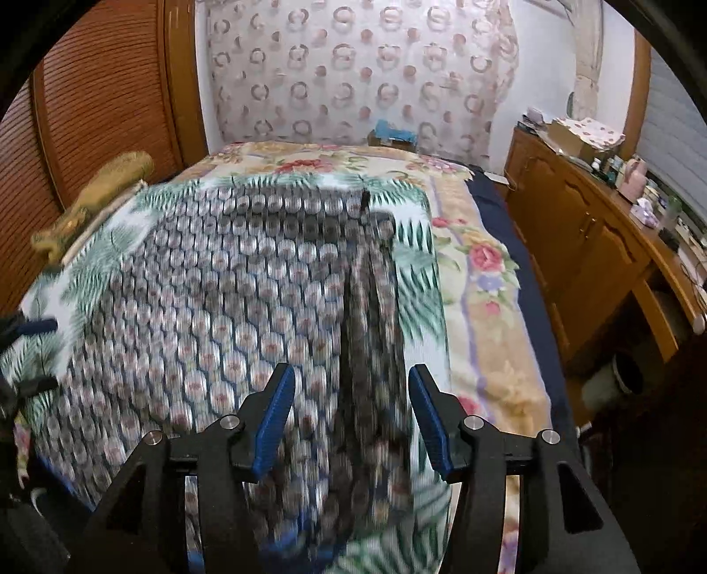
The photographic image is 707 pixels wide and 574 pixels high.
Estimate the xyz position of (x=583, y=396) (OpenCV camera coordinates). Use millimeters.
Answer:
(983, 393, 831)

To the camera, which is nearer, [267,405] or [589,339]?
[267,405]

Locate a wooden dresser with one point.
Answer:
[597,247]

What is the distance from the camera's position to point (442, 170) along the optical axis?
1040mm

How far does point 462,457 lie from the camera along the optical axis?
6.5 centimetres

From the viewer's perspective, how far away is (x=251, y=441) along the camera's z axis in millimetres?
69

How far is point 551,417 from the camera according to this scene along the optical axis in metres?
0.363

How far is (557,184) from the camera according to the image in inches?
40.55

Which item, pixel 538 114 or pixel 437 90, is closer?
pixel 538 114

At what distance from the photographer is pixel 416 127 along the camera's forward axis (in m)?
1.544

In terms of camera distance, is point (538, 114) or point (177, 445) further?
point (538, 114)

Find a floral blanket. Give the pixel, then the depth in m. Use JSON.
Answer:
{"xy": [481, 273], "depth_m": 0.598}

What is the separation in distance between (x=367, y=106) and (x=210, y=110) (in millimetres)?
1236

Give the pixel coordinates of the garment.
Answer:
(247, 318)

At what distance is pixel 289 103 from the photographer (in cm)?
153.6

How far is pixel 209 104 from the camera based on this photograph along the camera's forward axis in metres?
1.546

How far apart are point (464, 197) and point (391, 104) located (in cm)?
110.4

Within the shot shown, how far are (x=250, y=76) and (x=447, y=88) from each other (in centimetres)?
134.8

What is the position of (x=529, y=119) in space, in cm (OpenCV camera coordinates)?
(114.1, -119.2, 122.8)

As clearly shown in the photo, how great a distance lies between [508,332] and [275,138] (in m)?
1.985
